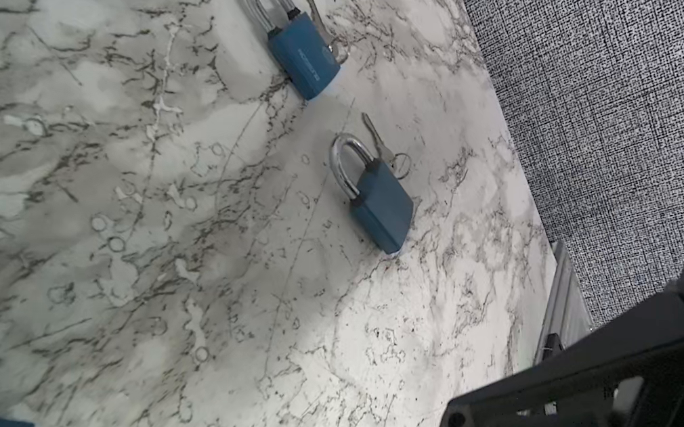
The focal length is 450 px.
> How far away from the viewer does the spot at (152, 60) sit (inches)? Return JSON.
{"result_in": 8.1}
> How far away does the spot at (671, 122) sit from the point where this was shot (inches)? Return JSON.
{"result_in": 20.8}
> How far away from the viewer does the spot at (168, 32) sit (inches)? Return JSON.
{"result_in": 8.5}
